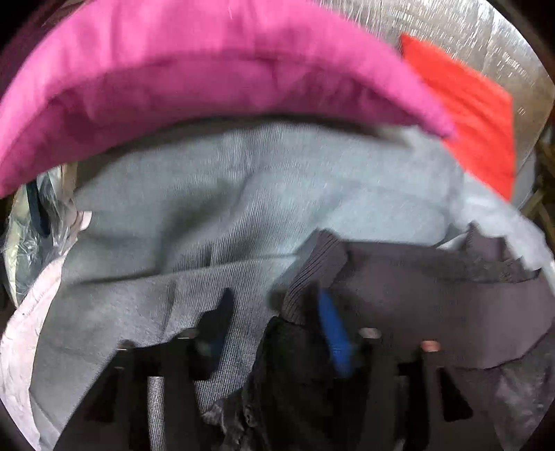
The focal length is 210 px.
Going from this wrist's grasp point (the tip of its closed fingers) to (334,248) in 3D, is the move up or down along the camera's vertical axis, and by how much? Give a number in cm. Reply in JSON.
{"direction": "up", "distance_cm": 2.8}

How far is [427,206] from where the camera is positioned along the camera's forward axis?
0.155 meters

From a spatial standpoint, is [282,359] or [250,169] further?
[250,169]

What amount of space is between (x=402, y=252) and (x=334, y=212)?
0.068 m

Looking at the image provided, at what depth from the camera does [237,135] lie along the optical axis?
143mm

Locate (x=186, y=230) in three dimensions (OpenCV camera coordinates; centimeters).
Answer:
(-6.3, -0.5, 14.1)

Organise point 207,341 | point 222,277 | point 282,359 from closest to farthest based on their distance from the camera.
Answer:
point 207,341 < point 282,359 < point 222,277

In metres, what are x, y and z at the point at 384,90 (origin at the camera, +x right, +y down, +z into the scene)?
(0.062, -0.084, 0.089)

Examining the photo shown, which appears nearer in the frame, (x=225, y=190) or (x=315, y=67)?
(x=315, y=67)

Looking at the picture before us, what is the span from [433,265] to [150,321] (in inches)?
8.88

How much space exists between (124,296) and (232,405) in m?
0.112

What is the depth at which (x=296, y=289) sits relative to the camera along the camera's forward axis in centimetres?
11.7

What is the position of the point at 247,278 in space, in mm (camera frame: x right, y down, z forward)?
(-17, 25, 130)

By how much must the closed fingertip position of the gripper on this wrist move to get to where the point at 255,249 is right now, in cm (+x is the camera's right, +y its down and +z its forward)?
(-1.3, -2.7, 0.7)

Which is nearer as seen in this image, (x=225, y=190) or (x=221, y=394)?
(x=221, y=394)

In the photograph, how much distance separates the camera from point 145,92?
0.074 m

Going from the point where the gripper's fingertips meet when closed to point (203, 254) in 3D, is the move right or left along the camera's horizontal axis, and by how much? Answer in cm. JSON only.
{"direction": "left", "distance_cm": 4.9}

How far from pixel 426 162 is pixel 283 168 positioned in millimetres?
157

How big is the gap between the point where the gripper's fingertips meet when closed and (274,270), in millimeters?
14

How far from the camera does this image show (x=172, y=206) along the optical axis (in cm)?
13.8

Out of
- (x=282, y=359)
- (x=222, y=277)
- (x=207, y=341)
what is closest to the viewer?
(x=207, y=341)

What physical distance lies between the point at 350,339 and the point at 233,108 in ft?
0.437

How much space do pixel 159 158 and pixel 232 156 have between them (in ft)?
0.196

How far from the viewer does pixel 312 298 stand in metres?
0.110

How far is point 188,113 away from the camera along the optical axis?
0.106 m

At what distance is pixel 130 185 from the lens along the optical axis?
137mm

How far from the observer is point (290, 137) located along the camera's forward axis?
5.70 inches
